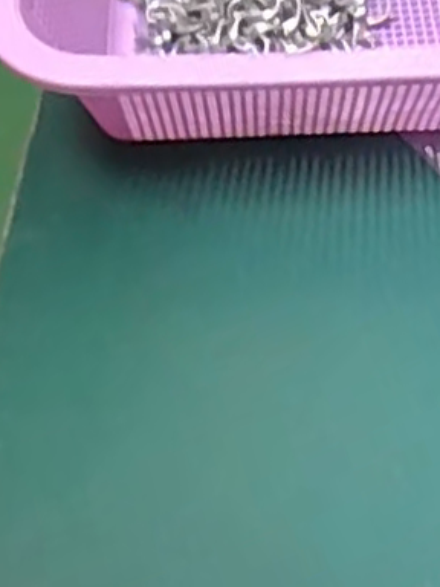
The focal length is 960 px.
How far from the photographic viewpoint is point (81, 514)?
32.3 centimetres

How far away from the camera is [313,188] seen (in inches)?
14.63

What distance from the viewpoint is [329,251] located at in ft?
1.178

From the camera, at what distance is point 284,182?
14.70 inches

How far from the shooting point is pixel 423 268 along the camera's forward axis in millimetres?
351

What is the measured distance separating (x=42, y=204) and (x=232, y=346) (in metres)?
0.093

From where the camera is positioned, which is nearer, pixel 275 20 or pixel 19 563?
pixel 19 563

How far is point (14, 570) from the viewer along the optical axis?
314 mm

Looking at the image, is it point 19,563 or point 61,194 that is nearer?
point 19,563

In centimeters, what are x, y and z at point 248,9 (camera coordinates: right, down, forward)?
(1.1, -11.4, 37.7)

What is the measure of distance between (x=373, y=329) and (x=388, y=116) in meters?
0.081

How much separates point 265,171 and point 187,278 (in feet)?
0.176

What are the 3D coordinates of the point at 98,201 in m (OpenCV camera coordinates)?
(-0.047, -0.036, 0.372)

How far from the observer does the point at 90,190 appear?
37.4 centimetres

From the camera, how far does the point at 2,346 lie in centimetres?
35.0

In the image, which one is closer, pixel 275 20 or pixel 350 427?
pixel 350 427

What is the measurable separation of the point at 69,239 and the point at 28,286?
0.024 metres

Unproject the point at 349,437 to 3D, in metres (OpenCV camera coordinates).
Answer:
(0.044, 0.048, 0.329)

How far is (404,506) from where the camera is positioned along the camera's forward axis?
1.038 ft

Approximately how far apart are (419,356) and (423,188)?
0.070m

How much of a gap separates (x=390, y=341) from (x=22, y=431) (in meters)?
0.130
